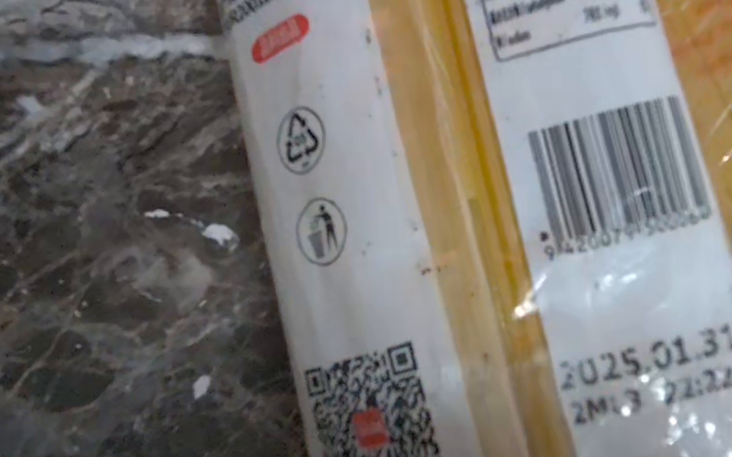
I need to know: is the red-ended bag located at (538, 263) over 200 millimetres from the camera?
no
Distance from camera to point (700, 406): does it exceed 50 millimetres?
yes
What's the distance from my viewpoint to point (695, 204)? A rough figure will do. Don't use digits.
ninety-five millimetres
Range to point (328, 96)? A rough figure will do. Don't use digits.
one hundred nine millimetres
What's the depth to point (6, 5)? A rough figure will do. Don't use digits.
one hundred forty-three millimetres
